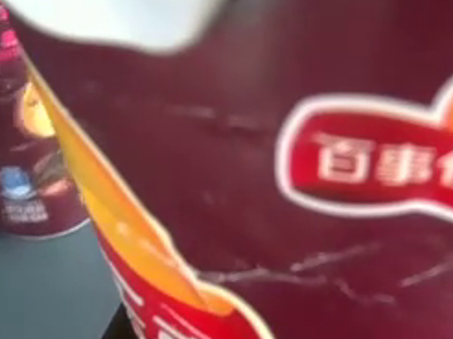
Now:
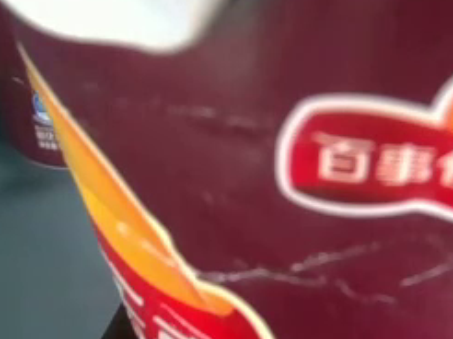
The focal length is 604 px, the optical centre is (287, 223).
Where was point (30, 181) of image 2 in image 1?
[1, 253]
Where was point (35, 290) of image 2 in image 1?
out of view
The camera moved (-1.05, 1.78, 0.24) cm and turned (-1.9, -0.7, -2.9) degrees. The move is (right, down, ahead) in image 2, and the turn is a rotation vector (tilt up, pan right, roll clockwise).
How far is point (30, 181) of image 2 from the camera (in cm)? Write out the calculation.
Match in image 1: (1, 253)
Lens distortion: small
Without the rotation = (1, 253) rotated by (1.9, 0.7, 2.9) degrees = (10, 219)
Disparity in y = 219 − 181 = 38 px
Pixels from centre = 219 − 223 = -4 px
Depth = (focal length × move down − pixels from centre × move ahead) ÷ disparity = (604 × 1.78 − (-4) × 0.24) ÷ 38 = (1075.12 − (-0.96)) ÷ 38 = 1076.08 ÷ 38 = 28.3 cm
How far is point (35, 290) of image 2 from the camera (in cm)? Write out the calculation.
Match in image 1: out of view, so can't triangulate
Estimated depth ≈ 25.1 cm
